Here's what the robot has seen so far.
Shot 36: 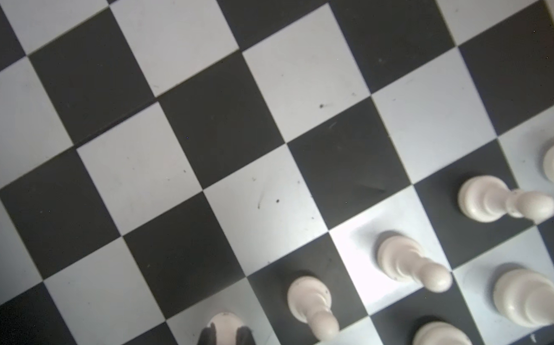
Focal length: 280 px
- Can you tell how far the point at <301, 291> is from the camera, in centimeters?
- 10.5 centimetres
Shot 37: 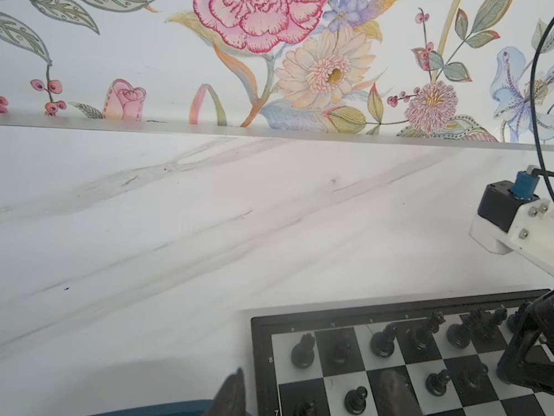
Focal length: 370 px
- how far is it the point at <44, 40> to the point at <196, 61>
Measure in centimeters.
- 16.8 centimetres
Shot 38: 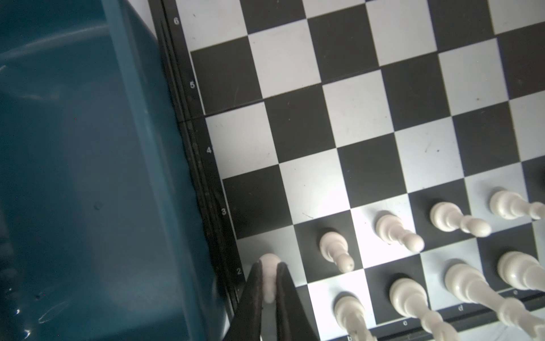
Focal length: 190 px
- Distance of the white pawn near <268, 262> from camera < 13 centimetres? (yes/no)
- Yes
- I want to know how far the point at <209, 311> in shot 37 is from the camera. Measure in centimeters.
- 34.0 centimetres
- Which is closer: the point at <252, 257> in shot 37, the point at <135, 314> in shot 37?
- The point at <135, 314> in shot 37
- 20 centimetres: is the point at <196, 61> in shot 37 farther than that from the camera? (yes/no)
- Yes
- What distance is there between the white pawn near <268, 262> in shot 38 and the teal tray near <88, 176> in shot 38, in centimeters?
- 13.2 centimetres
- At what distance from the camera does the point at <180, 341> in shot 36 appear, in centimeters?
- 10.4 centimetres
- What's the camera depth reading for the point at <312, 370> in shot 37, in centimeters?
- 29.5 centimetres
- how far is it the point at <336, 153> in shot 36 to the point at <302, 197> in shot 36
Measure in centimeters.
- 2.0 centimetres
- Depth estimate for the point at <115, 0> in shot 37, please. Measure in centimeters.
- 42.5 centimetres
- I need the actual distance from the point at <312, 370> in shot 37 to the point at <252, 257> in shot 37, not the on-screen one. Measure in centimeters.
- 12.4 centimetres
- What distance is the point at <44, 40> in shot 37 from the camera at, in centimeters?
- 44.6 centimetres
